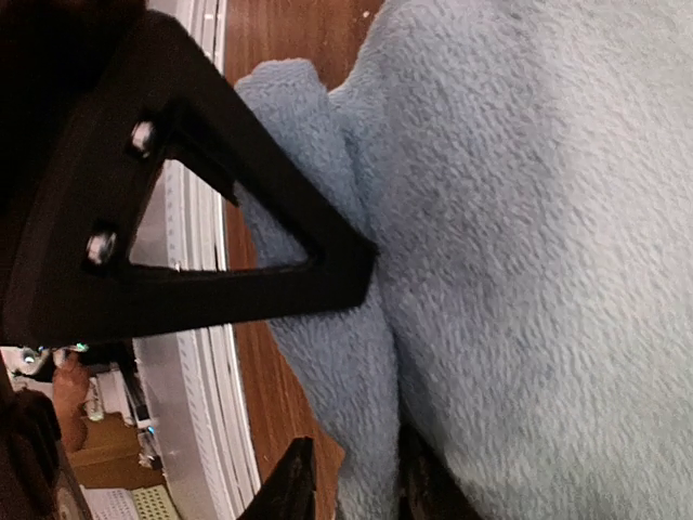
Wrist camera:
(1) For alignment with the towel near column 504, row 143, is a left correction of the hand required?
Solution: No
